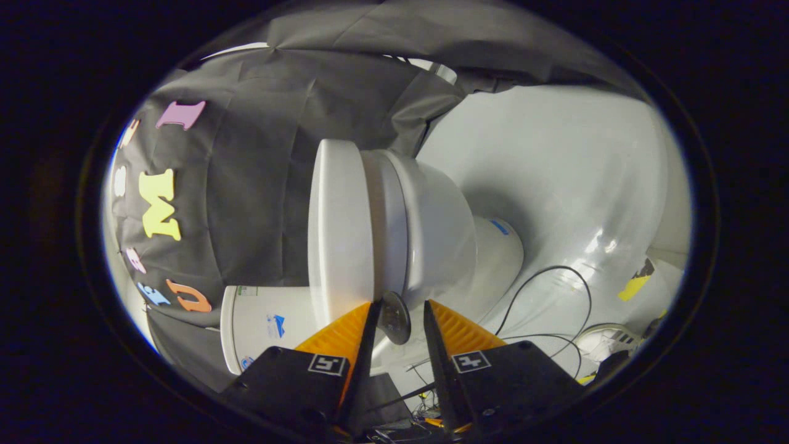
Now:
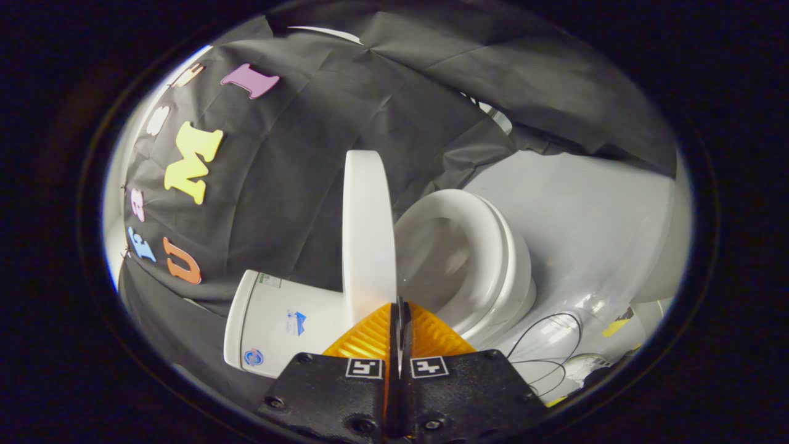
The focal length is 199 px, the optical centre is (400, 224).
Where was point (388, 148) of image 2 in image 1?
[332, 130]
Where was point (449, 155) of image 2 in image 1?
[396, 117]
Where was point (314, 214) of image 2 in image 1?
[280, 214]
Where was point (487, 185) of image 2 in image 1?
[446, 139]
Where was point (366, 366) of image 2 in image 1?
on the gripper
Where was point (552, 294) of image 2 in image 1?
[543, 248]
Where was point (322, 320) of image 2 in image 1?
[298, 319]
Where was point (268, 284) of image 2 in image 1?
[246, 294]
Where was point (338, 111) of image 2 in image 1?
[268, 111]
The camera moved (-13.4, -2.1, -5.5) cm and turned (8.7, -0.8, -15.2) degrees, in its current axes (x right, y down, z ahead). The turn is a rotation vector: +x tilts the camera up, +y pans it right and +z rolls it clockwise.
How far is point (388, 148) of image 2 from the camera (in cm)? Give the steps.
Match in image 1: (332, 130)
Lens distortion: too large to triangulate
Estimated depth ≈ 94.4 cm
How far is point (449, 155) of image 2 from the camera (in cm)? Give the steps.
Match in image 1: (396, 117)
Lens distortion: too large to triangulate
Estimated depth ≈ 100.8 cm
